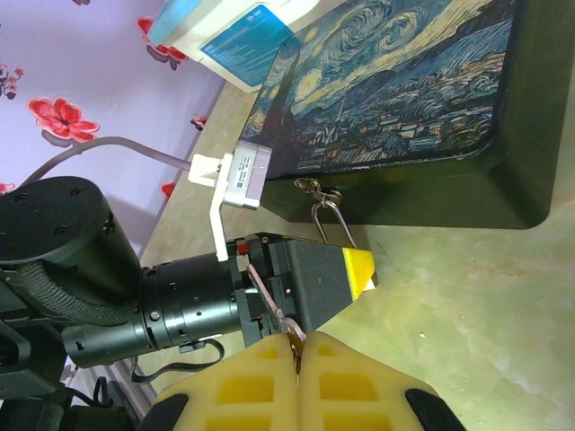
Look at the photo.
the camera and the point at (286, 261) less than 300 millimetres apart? yes
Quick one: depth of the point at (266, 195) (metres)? 0.306 metres
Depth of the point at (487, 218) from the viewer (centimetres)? 20.3 centimetres
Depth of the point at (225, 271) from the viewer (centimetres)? 21.5 centimetres
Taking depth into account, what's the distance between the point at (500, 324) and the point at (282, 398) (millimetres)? 175 millimetres
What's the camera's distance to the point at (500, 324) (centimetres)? 18.9 centimetres
